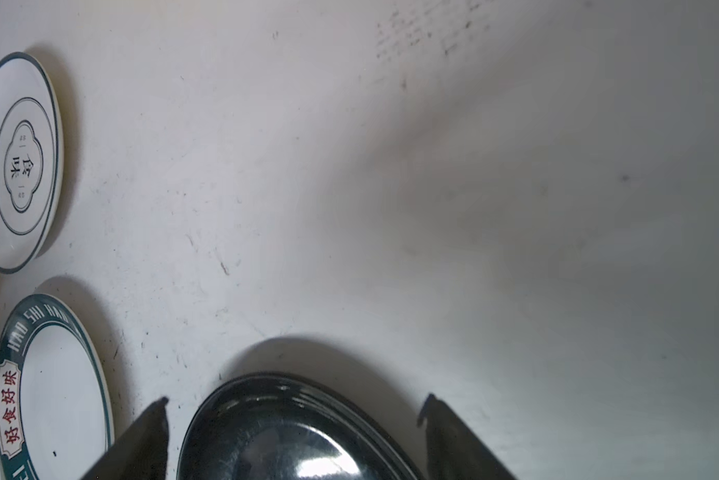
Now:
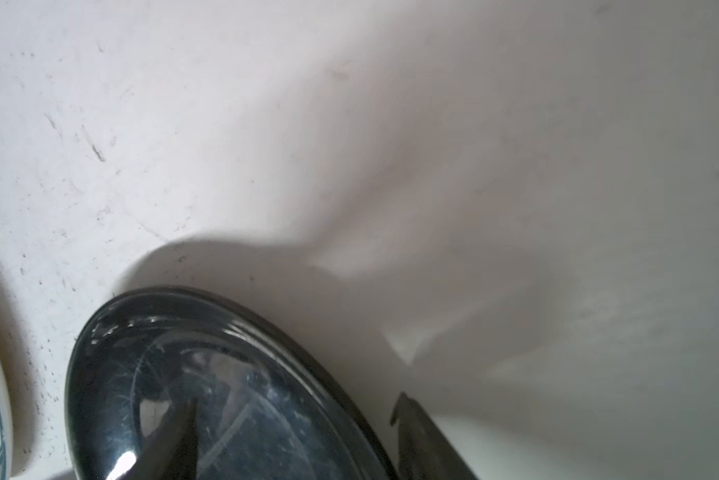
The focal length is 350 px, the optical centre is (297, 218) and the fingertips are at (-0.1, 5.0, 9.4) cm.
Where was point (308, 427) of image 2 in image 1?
out of view
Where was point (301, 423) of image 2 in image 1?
out of view
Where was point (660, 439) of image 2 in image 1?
out of view
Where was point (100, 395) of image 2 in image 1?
[204, 457]
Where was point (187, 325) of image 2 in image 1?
[284, 405]
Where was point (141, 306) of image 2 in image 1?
[250, 387]
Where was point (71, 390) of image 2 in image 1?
[183, 450]
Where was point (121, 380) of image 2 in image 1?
[222, 446]
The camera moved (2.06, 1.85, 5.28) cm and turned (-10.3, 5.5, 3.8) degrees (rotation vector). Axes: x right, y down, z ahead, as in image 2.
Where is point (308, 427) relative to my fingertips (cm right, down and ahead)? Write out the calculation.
In image 1: out of view, so can't triangulate
Depth ≈ 10.2 cm
Right of the camera ≈ 0.3 cm
Down from the camera ≈ 5.7 cm
Offset = (right, down, depth) - fingertips = (0.3, 5.7, 10.2) - (-0.1, 5.0, 9.4) = (0.4, 0.7, 0.8) cm
Between the fingers? yes
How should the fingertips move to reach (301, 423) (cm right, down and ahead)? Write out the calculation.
In image 1: out of view, so can't triangulate
Depth ≈ 10.4 cm
Right of the camera ≈ 0.1 cm
Down from the camera ≈ 5.7 cm
Offset = (right, down, depth) - fingertips = (0.1, 5.7, 10.4) - (-0.1, 5.0, 9.4) = (0.2, 0.7, 1.0) cm
Between the fingers? maybe
